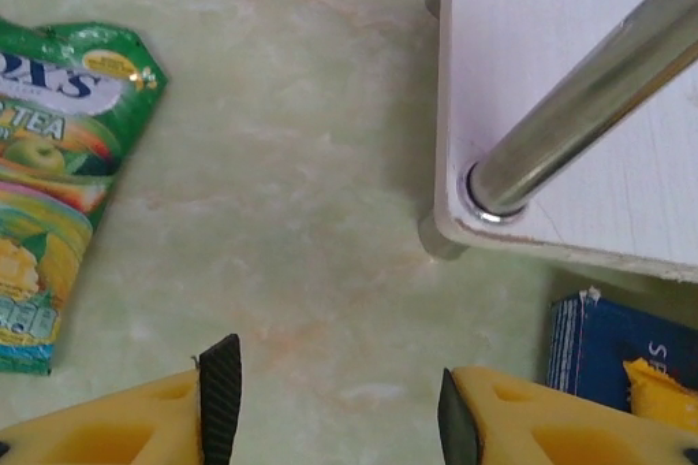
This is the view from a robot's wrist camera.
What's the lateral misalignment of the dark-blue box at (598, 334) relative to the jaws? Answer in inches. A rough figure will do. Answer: I'd say 5 in right.
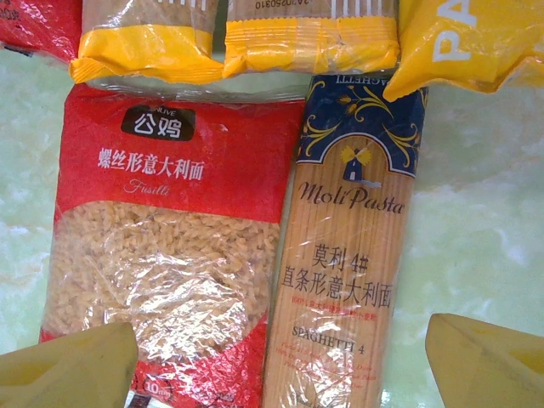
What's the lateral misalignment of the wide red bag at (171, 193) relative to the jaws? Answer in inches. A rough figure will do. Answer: I'd say 3 in left.
